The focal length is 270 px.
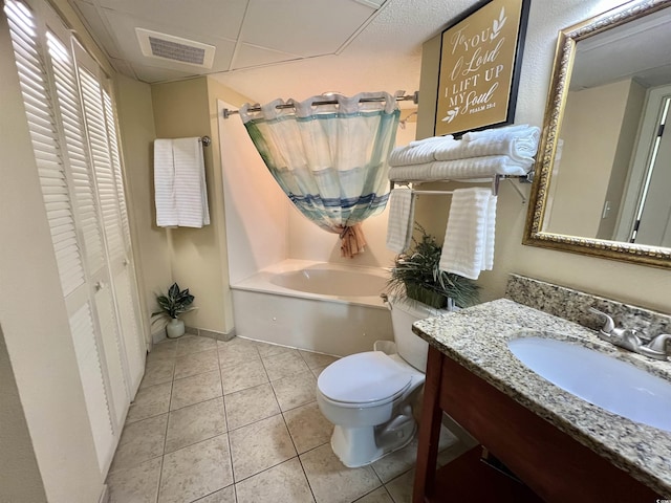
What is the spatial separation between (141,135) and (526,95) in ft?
7.96

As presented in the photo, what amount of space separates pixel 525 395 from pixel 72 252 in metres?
1.56

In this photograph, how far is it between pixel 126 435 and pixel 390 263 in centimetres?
238

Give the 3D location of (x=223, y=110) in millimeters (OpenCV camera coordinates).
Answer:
(-858, -1083, 2078)

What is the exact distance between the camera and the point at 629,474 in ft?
1.52

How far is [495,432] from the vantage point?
708mm

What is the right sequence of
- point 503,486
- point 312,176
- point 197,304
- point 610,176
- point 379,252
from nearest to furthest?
point 610,176 < point 503,486 < point 312,176 < point 197,304 < point 379,252

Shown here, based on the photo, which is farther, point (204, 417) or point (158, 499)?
point (204, 417)

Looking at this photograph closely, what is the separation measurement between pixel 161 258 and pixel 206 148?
0.99 meters

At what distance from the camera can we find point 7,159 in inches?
27.6

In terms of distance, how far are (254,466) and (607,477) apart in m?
1.34

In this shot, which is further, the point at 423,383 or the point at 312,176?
the point at 312,176

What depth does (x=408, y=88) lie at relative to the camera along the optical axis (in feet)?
6.77

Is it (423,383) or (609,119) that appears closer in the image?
(609,119)

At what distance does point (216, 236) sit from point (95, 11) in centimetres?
136

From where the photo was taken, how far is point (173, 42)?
1.49 m

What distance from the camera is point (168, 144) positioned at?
2020 millimetres

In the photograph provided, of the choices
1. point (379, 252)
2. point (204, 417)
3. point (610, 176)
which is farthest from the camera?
point (379, 252)

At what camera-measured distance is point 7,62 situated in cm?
73

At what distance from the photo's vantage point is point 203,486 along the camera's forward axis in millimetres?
1206

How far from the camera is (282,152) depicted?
192 centimetres

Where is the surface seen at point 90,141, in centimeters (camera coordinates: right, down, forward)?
(-121, -54, 133)

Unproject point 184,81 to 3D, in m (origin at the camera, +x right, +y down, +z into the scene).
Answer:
(-1.11, -1.25, 1.98)
